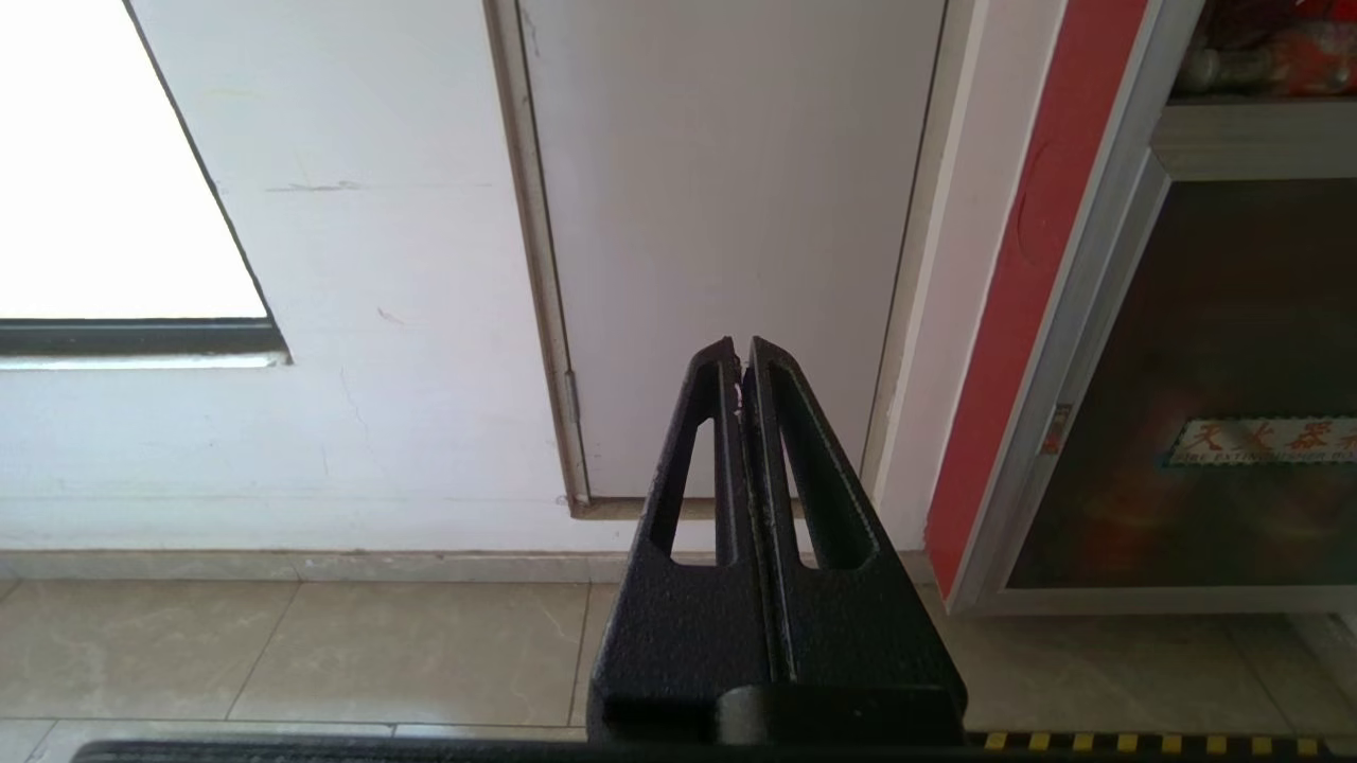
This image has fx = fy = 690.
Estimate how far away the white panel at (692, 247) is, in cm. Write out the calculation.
Actual size ≈ 51.1 cm
Edge pixels: (554, 247), (900, 247)
Size in pixels = 900 − 554 = 346 px
Distance from the camera = focal length × actual size / size in pixels = 690 × 51.1 / 346 = 101.9 cm
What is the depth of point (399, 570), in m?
1.43
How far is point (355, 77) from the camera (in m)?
0.86
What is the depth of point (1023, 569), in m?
1.11
